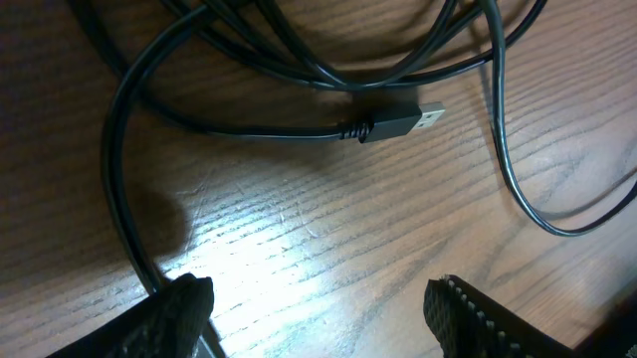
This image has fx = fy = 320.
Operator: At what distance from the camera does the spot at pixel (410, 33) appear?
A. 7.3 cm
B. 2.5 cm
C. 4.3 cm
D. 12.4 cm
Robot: D
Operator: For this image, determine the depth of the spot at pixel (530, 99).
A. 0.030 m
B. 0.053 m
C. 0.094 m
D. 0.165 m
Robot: D
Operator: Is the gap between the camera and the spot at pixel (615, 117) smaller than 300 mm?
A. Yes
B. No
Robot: A
